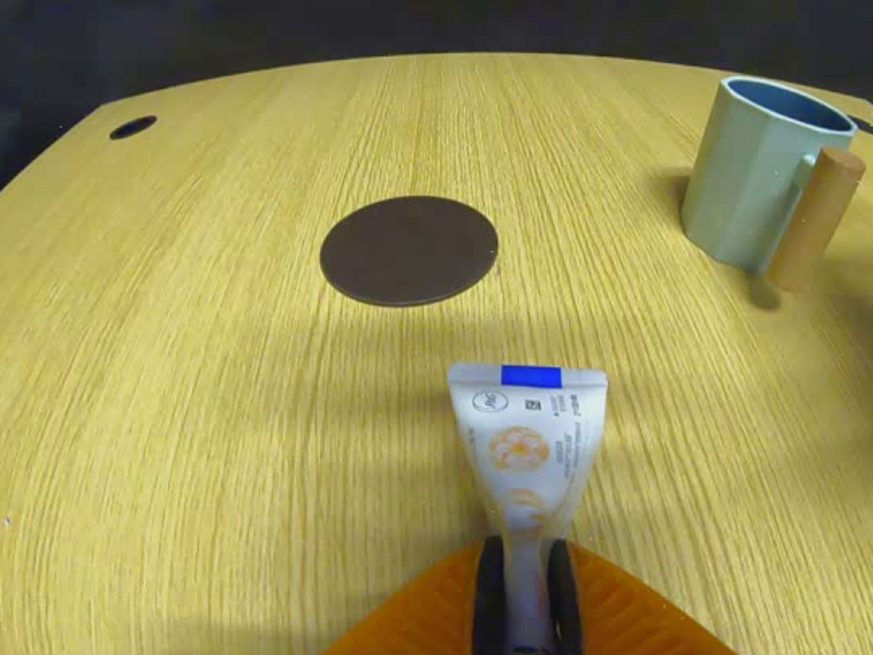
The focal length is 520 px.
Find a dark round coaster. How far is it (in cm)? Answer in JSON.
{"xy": [408, 249], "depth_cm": 24.8}
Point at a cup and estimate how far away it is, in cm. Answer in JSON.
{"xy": [775, 123], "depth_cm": 18.0}
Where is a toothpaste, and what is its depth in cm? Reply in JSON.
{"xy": [531, 406], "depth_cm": 15.3}
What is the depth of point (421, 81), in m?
0.423
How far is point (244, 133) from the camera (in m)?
0.354
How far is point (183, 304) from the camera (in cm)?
22.1
